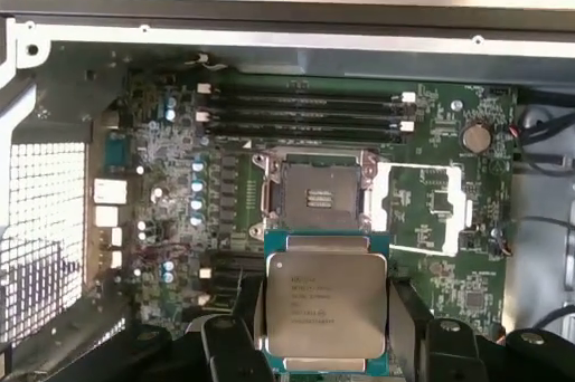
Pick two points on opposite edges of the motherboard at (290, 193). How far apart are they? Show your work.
Real size ≈ 28.4 cm
Edges: (135, 194), (509, 193)
Apparent size = √((509 - 135)² + (194 - 193)²) = 374 px
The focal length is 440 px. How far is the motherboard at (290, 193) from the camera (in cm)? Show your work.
Distance from the camera = focal length · real size / apparent size = 440 · 28.4 / 374 = 33.4 cm
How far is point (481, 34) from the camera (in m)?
0.18
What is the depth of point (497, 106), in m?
0.33
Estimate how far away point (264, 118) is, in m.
0.33
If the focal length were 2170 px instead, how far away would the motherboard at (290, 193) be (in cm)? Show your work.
Distance from the camera = focal length · real size / apparent size = 2170 · 28.4 / 374 = 164.8 cm
